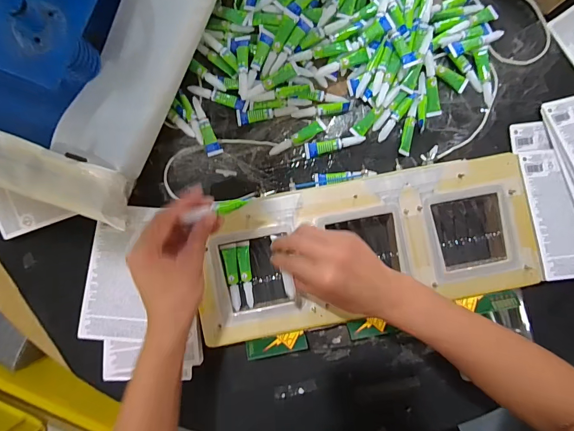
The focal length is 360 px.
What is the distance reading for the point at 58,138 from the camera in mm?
390

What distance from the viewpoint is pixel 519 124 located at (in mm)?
487

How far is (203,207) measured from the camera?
346 mm

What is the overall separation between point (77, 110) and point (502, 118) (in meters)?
0.532

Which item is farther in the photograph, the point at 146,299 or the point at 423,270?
the point at 423,270

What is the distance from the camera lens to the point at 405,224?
0.445m

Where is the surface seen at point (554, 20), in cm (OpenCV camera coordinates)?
(37.0, -26.9, 49.3)

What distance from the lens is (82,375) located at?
473 millimetres

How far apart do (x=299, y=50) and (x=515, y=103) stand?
0.303 metres

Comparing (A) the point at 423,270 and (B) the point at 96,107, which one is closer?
(B) the point at 96,107

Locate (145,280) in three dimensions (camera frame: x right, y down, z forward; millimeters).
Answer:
(-129, 59, 324)

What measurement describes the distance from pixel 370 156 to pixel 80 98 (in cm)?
35.6

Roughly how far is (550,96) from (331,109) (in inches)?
12.04

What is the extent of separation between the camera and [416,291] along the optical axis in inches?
14.23

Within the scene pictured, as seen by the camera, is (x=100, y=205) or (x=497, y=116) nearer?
(x=100, y=205)

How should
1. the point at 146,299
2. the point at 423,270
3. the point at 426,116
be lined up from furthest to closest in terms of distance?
the point at 426,116 > the point at 423,270 > the point at 146,299

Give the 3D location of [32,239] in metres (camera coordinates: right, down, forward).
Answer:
(-0.338, 0.032, 0.475)

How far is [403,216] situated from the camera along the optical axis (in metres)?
0.445

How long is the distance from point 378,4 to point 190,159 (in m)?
0.322

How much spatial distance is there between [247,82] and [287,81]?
0.053 meters

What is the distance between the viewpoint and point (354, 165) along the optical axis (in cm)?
48.4

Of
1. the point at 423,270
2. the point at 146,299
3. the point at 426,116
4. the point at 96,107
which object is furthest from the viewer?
the point at 426,116

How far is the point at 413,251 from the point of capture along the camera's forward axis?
444 mm
